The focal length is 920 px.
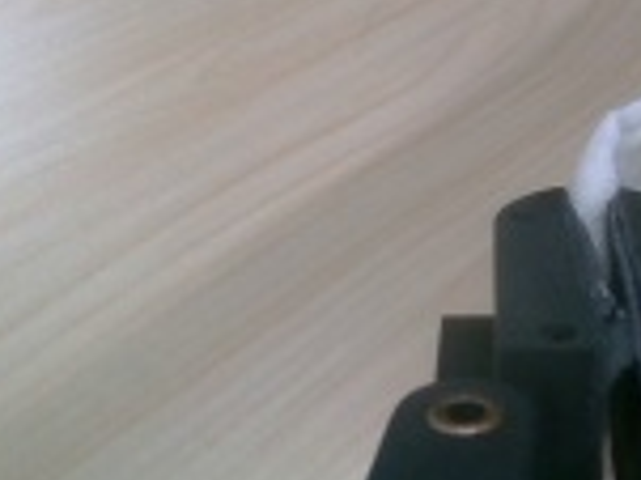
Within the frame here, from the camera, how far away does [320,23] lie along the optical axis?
39.4cm

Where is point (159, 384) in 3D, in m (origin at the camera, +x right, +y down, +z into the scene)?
(-0.044, 0.040, 0.275)

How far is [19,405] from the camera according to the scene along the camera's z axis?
26.9 cm

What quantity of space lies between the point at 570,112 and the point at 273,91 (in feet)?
0.392

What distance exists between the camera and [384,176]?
33.6cm

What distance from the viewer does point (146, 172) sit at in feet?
1.083

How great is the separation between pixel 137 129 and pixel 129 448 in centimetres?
12.6

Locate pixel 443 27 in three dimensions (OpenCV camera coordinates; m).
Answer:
(0.055, -0.094, 0.401)

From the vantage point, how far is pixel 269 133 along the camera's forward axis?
0.347 m

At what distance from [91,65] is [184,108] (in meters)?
0.041

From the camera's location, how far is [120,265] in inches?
11.91

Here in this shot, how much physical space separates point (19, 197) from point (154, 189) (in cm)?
4.1

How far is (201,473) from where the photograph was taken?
25.7cm

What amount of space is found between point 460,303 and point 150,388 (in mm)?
97

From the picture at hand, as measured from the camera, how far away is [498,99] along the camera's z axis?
1.212ft

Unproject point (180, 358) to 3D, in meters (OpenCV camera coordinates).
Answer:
(-0.039, 0.034, 0.281)

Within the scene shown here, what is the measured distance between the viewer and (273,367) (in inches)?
11.02

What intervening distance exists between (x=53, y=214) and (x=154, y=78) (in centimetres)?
7.4
